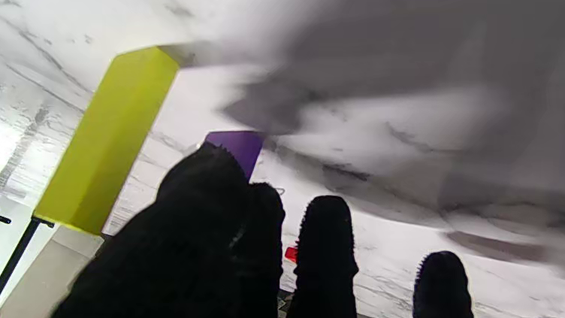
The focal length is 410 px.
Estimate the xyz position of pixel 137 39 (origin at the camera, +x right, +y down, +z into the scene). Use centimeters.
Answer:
(-3.2, -2.6, 9.6)

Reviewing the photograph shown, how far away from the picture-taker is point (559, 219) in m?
0.096

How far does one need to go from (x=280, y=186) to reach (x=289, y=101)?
65 millimetres

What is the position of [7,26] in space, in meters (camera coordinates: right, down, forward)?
(-0.071, -0.034, 0.116)

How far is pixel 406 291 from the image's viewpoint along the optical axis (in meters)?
0.269

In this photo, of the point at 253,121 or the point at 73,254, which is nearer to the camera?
the point at 253,121

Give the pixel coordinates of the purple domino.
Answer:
(239, 148)

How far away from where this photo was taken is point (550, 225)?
0.331ft

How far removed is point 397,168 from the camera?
0.344ft

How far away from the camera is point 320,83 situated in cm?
8.4

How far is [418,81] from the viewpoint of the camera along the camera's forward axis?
0.072 meters

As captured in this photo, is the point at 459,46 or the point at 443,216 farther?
the point at 443,216

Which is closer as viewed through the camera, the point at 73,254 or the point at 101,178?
the point at 101,178

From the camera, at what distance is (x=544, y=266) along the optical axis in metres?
0.130

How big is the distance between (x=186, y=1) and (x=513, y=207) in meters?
0.088

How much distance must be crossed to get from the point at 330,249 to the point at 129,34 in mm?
74

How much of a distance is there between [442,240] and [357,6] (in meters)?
0.108

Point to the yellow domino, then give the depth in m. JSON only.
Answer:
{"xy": [110, 136], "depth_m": 0.089}

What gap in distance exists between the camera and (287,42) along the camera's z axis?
7.6 cm
